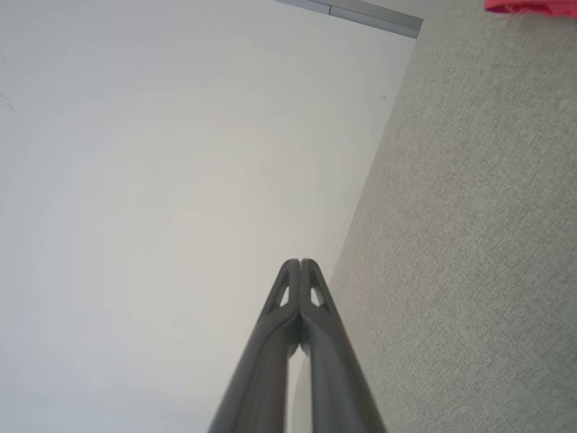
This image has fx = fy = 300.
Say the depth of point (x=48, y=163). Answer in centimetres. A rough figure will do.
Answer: 58 centimetres
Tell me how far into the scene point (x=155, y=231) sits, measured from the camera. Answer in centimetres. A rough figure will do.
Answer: 67 centimetres
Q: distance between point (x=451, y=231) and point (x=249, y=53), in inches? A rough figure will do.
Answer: 18 inches
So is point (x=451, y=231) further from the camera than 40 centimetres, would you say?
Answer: no
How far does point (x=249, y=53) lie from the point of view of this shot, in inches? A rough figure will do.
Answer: 20 inches
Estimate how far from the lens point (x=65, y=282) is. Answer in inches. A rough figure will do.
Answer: 29 inches
